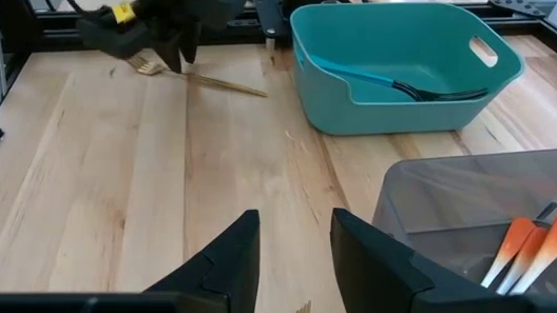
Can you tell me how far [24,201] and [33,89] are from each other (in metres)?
0.17

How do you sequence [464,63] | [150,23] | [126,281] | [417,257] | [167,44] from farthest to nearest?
[464,63]
[167,44]
[150,23]
[126,281]
[417,257]

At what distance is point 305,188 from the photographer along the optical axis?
0.31m

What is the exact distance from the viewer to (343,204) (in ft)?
0.98

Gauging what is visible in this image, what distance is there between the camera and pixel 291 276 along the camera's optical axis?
251 millimetres

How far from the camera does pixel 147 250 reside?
0.838 ft

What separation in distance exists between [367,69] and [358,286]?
39.4 centimetres

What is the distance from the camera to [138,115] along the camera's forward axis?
359mm

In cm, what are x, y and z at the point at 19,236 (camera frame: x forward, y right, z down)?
(25.5, -20.0, 6.2)

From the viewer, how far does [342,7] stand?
39.1 centimetres

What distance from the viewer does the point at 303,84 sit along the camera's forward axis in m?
0.34

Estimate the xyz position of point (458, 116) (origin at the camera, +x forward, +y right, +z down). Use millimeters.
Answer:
(345, 178, -40)

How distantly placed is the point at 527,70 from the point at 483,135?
7.11 inches

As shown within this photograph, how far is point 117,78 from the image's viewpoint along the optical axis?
0.40m

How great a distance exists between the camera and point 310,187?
309mm

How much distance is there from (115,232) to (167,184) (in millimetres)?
58

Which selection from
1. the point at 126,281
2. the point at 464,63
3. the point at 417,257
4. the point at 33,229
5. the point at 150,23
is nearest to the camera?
the point at 417,257

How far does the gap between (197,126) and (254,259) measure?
0.28 meters

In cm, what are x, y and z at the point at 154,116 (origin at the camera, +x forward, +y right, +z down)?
(35.9, -13.1, -4.2)

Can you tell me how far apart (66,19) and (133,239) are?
0.35 m

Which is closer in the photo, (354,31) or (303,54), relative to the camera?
(303,54)

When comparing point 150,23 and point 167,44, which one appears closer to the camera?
point 150,23
